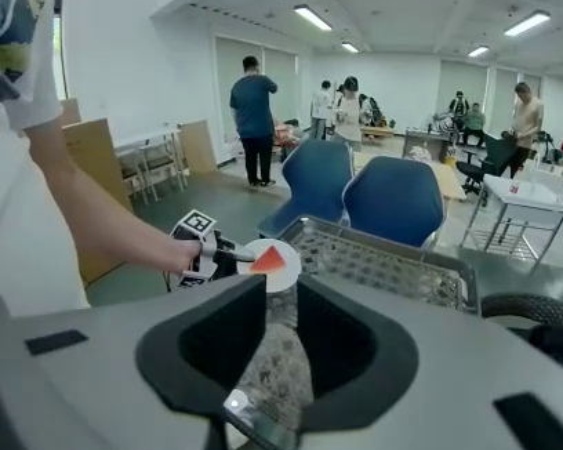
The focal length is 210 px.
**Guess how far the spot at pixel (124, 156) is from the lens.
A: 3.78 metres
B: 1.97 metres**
B

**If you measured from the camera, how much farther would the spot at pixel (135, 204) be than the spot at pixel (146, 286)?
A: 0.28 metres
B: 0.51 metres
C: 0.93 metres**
C

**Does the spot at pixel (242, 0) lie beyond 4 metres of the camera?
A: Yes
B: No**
B

